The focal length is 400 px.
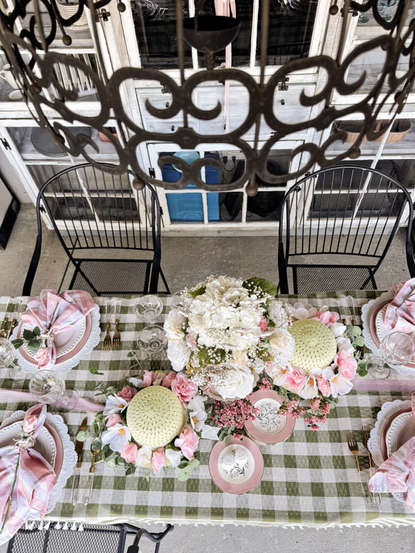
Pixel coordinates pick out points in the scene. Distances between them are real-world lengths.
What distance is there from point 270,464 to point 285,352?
0.45m

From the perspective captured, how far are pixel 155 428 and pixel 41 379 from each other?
49 cm

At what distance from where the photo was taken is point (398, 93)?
0.72m

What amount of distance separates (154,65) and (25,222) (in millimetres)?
1741

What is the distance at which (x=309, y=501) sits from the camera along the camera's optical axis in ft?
4.24

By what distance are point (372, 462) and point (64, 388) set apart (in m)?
1.12

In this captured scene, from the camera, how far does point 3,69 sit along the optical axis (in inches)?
80.9

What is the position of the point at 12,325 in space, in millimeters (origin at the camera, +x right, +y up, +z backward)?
(-813, -203, -1653)

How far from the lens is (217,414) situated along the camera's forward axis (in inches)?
53.6

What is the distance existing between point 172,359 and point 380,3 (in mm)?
1806

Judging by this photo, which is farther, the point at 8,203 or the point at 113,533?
the point at 8,203

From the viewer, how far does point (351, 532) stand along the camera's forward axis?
204 cm

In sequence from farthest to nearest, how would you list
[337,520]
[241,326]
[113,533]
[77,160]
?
[77,160] > [113,533] > [337,520] > [241,326]

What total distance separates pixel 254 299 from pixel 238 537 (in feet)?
5.18

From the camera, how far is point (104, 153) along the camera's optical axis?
235cm

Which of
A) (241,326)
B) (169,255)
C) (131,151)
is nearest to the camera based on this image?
(131,151)

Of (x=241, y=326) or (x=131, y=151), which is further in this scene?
(x=241, y=326)

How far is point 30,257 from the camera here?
2891 mm

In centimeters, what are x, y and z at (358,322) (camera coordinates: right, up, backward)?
(61, -19, -162)

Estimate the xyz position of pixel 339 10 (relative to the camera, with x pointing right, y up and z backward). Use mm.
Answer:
(542, 1090, -1625)

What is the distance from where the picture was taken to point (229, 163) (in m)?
2.43

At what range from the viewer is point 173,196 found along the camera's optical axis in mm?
2678
